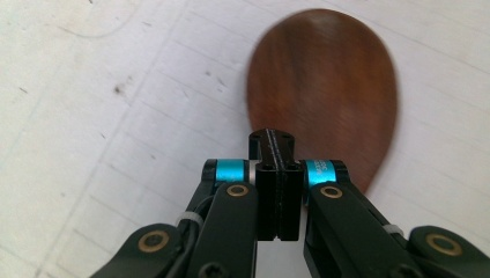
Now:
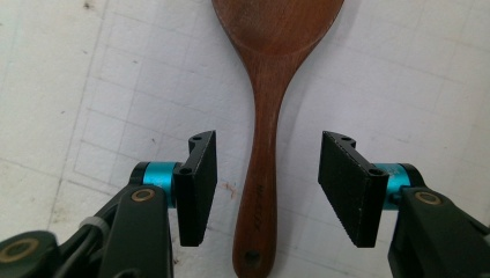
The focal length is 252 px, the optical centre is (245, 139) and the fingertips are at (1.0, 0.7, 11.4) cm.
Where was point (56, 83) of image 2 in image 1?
[64, 162]
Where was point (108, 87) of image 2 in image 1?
[118, 178]
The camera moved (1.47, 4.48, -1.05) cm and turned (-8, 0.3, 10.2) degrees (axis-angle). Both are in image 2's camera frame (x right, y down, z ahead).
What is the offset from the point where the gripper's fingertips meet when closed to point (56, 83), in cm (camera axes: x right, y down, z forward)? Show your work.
In image 1: (64, 162)
Lens distortion: small
Without the rotation = (64, 162) rotated by (8, -0.3, -10.2) degrees = (68, 159)
Parallax in y = 159 - 83 = 76 px
Pixels from centre = 159 - 139 = 20 px
Depth = (focal length · move down - pixels from centre · move ahead) / parallax = (252 · 4.48 - 20 · (-1.05)) / 76 = (1128.96 - (-21)) / 76 = 1149.96 / 76 = 15.1 cm
Right of the camera ≈ -11.5 cm
Down from the camera ≈ -3.3 cm
From the fingertips = (right, down, depth) - fingertips = (-11.5, -3.3, 15.1) - (1.0, 0.7, 11.4) = (-12.5, -4.0, 3.7) cm
Between the fingers? no
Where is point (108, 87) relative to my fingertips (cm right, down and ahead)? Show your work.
In image 1: (118, 178)
Lens distortion: small
Without the rotation = (118, 178) rotated by (8, -0.3, -10.2) degrees = (124, 164)
Parallax in y = 164 - 87 = 77 px
Pixels from centre = 164 - 139 = 25 px
Depth = (focal length · move down - pixels from centre · move ahead) / parallax = (252 · 4.48 - 25 · (-1.05)) / 77 = (1128.96 - (-26.25)) / 77 = 1155.21 / 77 = 15.0 cm
Right of the camera = (x - centre x) · depth / focal length = (108 - 245) · 15.0 / 252 = -8.2 cm
Down from the camera = (y - centre y) · depth / focal length = (87 - 139) · 15.0 / 252 = -3.1 cm
From the fingertips = (right, down, depth) - fingertips = (-8.2, -3.1, 15.0) - (1.0, 0.7, 11.4) = (-9.2, -3.8, 3.6) cm
Between the fingers? no
